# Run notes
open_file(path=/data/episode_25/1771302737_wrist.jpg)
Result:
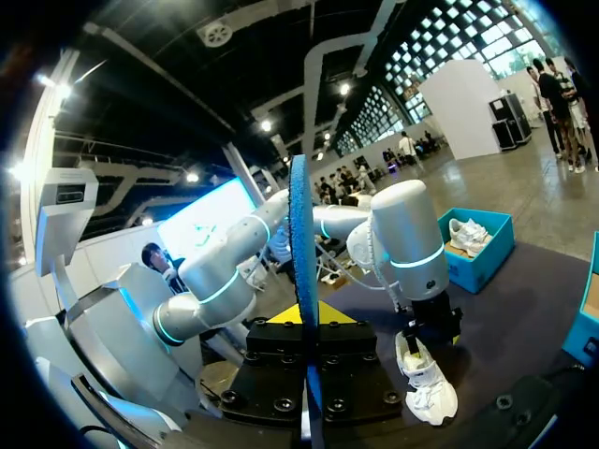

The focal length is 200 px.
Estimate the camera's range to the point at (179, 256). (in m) approx. 1.61m
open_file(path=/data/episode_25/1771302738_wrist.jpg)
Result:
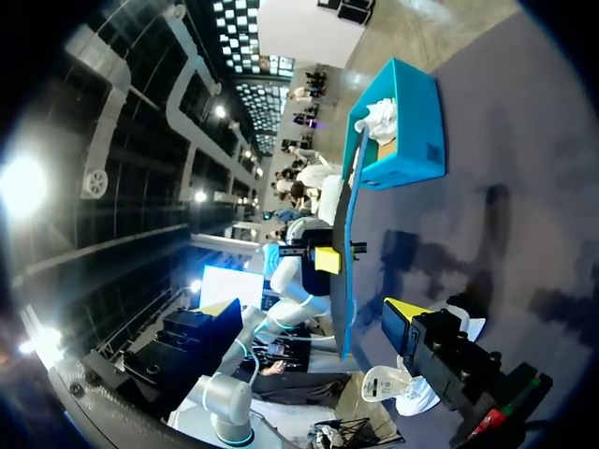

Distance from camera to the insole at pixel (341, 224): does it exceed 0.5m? nope
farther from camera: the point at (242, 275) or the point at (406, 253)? the point at (242, 275)
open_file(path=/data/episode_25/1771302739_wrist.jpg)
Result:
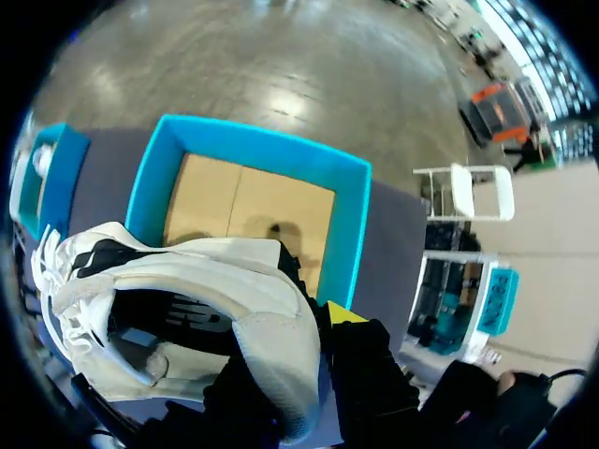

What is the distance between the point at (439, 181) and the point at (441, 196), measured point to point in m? approx. 0.17m
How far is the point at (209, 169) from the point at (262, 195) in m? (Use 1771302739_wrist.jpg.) approx. 0.13m
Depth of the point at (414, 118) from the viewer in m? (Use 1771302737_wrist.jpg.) approx. 5.81m
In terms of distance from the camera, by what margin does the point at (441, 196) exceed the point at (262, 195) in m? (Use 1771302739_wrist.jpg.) approx. 1.24m
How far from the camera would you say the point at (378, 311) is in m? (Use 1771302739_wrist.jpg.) approx. 0.47m
